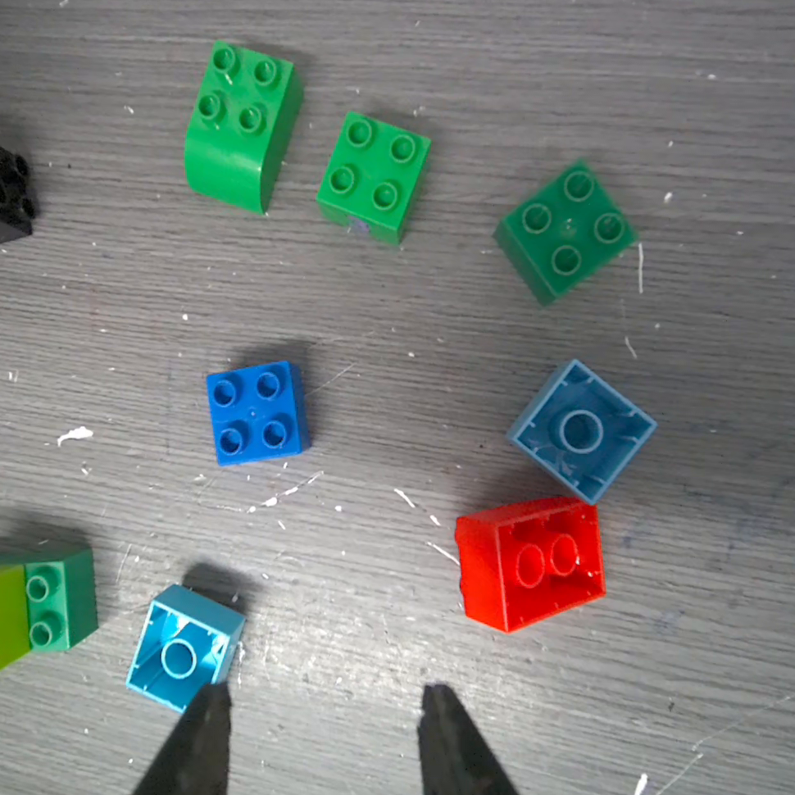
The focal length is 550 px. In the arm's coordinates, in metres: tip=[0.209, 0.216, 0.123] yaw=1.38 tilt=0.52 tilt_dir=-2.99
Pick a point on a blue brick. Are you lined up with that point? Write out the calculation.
Blue brick: at (192, 632)
Going straight down, the gripper lands at: (396, 549)
Error right in the image ≈ -0.072 m
Error up in the image ≈ -0.026 m
Image right, in the arm's axes = (cos(yaw), sin(yaw)) = (cos(1.38), sin(1.38)) = (0.190, 0.982)
Image up, in the arm's axes = (-sin(yaw), cos(yaw)) = (-0.982, 0.190)
Move = error right · image right + error up · image up = -0.072 · (0.190, 0.982) + (-0.026) · (-0.982, 0.190) = (0.012, -0.076) m
Target = tip + move = (0.209, 0.216) + (0.012, -0.076) = (0.221, 0.140) m
Length of the move = √(0.012² + (-0.076)²) = 0.077 m
Lined up (within 0.02 m)? 0.077 ≥ 0.02, so no
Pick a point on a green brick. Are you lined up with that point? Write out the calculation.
Green brick: at (377, 157)
Going straight down, the gripper lands at: (396, 549)
Error right in the image ≈ -0.005 m
Error up in the image ≈ 0.130 m
Image right, in the arm's axes = (cos(yaw), sin(yaw)) = (cos(1.38), sin(1.38)) = (0.190, 0.982)
Image up, in the arm's axes = (-sin(yaw), cos(yaw)) = (-0.982, 0.190)
Move = error right · image right + error up · image up = -0.005 · (0.190, 0.982) + 0.130 · (-0.982, 0.190) = (-0.129, 0.020) m
Target = tip + move = (0.209, 0.216) + (-0.129, 0.020) = (0.080, 0.236) m
Length of the move = √((-0.129)² + 0.020²) = 0.131 m
Lined up (within 0.02 m)? 0.131 ≥ 0.02, so no
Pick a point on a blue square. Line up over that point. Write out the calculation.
Blue square: at (579, 427)
Going straight down, the gripper lands at: (396, 549)
Error right in the image ≈ 0.062 m
Error up in the image ≈ 0.045 m
Image right, in the arm's axes = (cos(yaw), sin(yaw)) = (cos(1.38), sin(1.38)) = (0.190, 0.982)
Image up, in the arm's axes = (-sin(yaw), cos(yaw)) = (-0.982, 0.190)
Move = error right · image right + error up · image up = 0.062 · (0.190, 0.982) + 0.045 · (-0.982, 0.190) = (-0.032, 0.069) m
Target = tip + move = (0.209, 0.216) + (-0.032, 0.069) = (0.177, 0.285) m
Length of the move = √((-0.032)² + 0.069²) = 0.076 m
Already lined up (within 0.02 m)? 0.076 ≥ 0.02, so no
